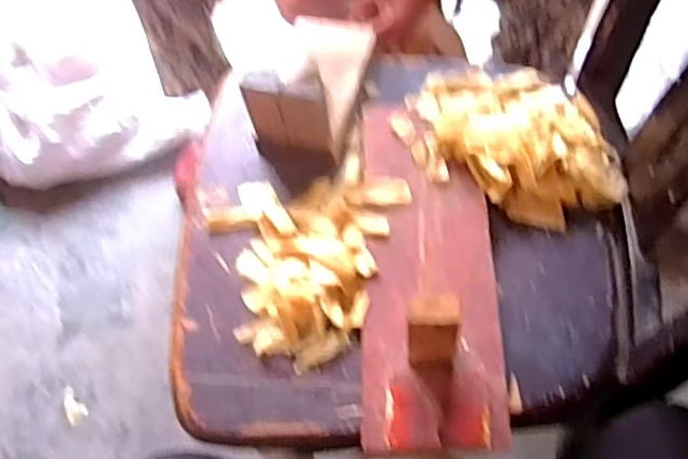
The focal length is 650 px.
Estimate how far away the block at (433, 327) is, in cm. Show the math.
Edge pixels: (433, 294), (433, 369)
Real size ≈ 5.8 cm
Apparent size = 369 - 294 = 75 px
Distance from the camera = focal length · real size / apparent size = 650 · 5.8 / 75 = 50.3 cm
